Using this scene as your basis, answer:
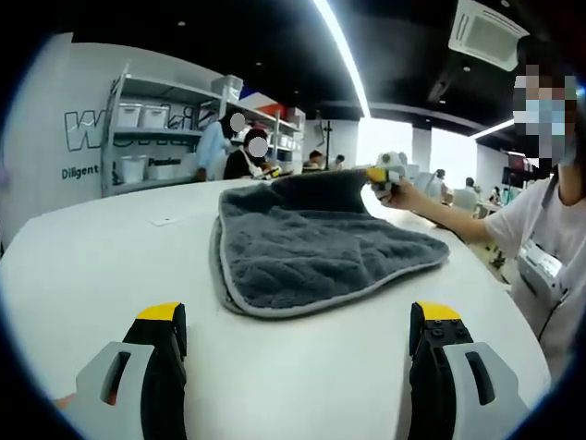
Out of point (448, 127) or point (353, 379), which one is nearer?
point (353, 379)

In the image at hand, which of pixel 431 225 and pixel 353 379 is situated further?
pixel 431 225

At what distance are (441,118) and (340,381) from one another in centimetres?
661.5

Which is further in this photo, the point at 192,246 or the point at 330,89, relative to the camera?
the point at 330,89

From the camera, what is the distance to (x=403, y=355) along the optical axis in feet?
0.31

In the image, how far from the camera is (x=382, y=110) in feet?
15.78

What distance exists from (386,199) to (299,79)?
4.30 meters

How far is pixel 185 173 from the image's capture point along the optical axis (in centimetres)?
213.4

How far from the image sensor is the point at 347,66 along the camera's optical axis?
7.569 feet

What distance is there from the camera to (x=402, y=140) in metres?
4.85

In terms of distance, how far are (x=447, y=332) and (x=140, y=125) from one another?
2.38 metres

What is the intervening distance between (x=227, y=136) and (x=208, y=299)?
7.118ft

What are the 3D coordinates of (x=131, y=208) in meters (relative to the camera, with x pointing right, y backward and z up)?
(-0.466, -0.424, 0.033)

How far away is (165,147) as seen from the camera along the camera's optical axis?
2.22 m

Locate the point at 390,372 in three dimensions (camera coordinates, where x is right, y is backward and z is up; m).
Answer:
(0.060, -0.083, -0.095)

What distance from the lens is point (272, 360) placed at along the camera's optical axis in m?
0.10

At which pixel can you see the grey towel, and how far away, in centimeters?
(311, 240), 25.1 centimeters

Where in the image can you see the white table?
(99, 265)

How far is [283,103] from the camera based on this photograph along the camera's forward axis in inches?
193.18
